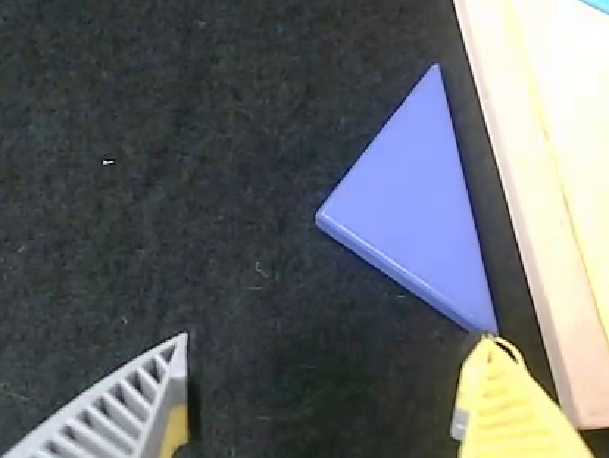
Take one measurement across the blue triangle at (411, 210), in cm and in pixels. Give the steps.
True size ≈ 3.3 cm
Opposite edges: (323, 230), (468, 198)
Size in the image = sqrt((468 - 323)^2 + (230 - 198)^2) = 148 px
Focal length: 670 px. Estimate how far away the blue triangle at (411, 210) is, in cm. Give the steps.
Distance from the camera = focal length * true size / size in the image = 670 * 3.3 / 148 = 14.9 cm
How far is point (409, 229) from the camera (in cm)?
15.0
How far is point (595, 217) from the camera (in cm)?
14.3
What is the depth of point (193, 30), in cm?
17.8
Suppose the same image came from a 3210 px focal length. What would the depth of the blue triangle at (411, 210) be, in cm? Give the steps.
Distance from the camera = focal length * true size / size in the image = 3210 * 3.3 / 148 = 71.6 cm
